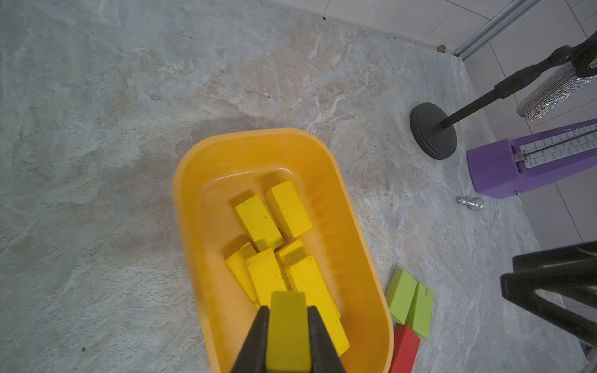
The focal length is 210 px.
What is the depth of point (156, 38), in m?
0.257
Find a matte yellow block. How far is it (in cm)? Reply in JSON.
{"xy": [287, 336], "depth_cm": 6.4}
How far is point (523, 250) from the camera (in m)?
0.419
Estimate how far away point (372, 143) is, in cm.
33.7
